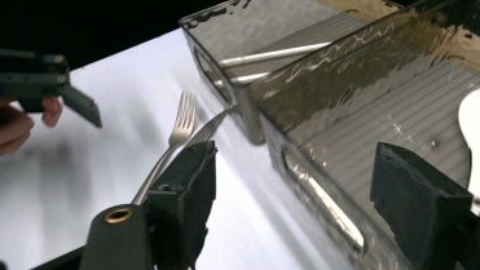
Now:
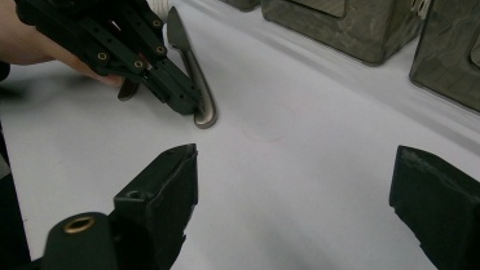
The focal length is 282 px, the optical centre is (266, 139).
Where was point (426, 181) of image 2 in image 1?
on the gripper
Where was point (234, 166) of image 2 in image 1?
out of view
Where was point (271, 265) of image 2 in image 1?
out of view
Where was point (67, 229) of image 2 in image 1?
on the gripper
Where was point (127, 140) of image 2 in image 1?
out of view
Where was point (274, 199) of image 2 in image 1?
out of view
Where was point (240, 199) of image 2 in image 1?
out of view
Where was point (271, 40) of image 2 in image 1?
[273, 213]
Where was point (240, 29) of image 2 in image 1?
[242, 178]
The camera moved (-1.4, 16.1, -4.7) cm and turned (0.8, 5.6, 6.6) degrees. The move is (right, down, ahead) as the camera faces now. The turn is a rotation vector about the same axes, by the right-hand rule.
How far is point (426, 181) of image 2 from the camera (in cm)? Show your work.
In image 1: it moves with the camera, so can't triangulate
Depth: about 8.0 cm
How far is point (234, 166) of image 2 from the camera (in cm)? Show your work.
In image 1: out of view, so can't triangulate
Depth: about 18.7 cm
